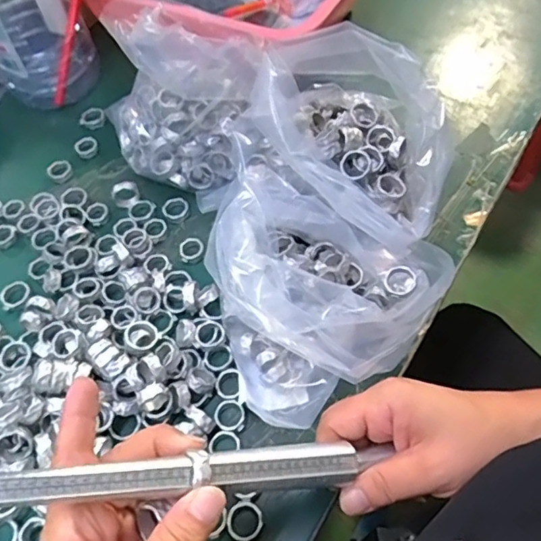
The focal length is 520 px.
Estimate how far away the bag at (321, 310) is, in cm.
34.9
